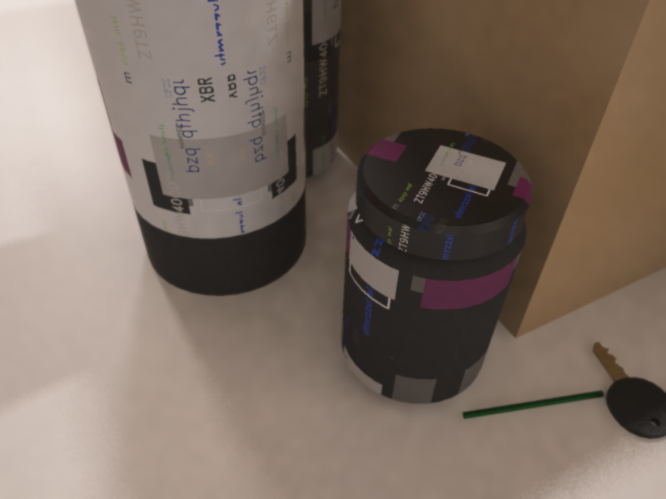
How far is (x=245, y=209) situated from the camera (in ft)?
0.84

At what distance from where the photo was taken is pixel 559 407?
0.25 meters

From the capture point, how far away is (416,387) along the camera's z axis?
0.764 ft

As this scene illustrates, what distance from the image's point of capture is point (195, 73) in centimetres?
20.7

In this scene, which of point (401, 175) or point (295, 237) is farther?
point (295, 237)

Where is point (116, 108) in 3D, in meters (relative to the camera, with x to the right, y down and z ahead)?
(-0.086, -0.056, 0.229)

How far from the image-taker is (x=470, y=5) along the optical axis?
0.23 meters

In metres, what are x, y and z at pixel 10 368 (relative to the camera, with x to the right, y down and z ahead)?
(-0.145, 0.053, 0.257)

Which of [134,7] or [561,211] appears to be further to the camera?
[561,211]

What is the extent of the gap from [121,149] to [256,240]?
0.07 meters

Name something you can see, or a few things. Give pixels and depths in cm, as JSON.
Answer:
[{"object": "key", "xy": [633, 399], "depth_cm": 24.9}]

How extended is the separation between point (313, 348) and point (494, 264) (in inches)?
4.23

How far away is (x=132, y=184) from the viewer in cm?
25.9

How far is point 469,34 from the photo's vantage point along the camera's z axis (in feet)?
0.78

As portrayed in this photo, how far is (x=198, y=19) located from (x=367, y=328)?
0.416 feet

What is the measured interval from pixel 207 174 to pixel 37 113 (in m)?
0.24

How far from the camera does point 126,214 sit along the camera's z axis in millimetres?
334
